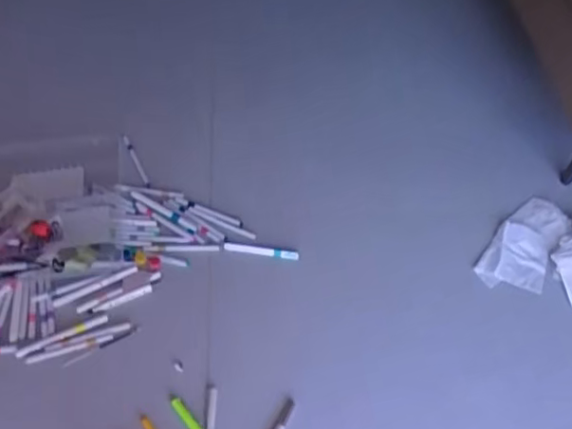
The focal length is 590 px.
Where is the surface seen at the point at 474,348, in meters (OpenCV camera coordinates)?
(0.321, 0.229, 1.027)

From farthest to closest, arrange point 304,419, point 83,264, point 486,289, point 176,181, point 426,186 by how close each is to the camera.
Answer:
point 426,186, point 176,181, point 486,289, point 83,264, point 304,419

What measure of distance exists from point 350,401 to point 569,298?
1.417 ft

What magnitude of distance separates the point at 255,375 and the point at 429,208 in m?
0.62

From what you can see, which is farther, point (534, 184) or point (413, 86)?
point (534, 184)

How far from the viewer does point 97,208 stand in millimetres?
1008

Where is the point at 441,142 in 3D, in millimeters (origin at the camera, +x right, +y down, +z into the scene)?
(335, -155, 1292)

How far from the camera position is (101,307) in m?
0.92

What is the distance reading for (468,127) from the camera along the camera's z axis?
1.33 meters

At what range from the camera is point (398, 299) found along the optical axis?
105.2cm

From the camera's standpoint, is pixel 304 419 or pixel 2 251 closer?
pixel 304 419

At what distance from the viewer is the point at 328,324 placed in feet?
3.04

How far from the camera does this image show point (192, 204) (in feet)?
3.43

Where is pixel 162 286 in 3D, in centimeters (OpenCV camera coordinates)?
(-20.0, 11.6, 95.5)

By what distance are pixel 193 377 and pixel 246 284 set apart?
0.17m

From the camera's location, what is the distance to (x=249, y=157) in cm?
101.1

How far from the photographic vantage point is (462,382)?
38.56 inches

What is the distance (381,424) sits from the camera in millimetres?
857

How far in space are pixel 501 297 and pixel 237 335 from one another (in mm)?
458

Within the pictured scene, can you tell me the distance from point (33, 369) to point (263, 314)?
35.3 centimetres

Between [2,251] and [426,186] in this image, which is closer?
[2,251]

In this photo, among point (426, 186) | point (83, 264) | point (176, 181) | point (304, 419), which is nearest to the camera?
point (304, 419)

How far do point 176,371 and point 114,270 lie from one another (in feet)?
0.65
